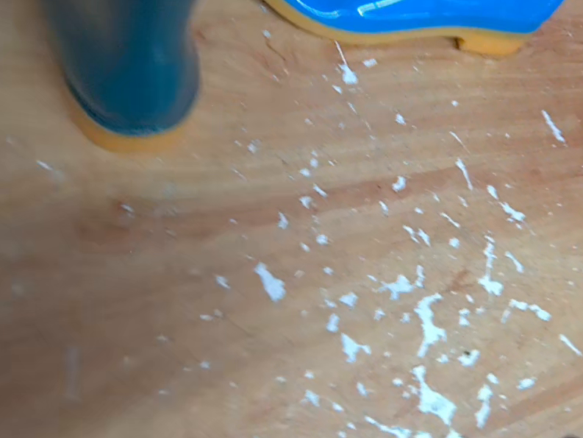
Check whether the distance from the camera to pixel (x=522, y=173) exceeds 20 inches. no
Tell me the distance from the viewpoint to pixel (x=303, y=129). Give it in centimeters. 30.1 centimeters
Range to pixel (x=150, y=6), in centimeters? 16.7 centimeters
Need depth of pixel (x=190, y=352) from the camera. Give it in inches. 9.8 inches
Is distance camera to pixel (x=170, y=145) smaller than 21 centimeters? no
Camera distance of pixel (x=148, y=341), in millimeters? 247 millimeters
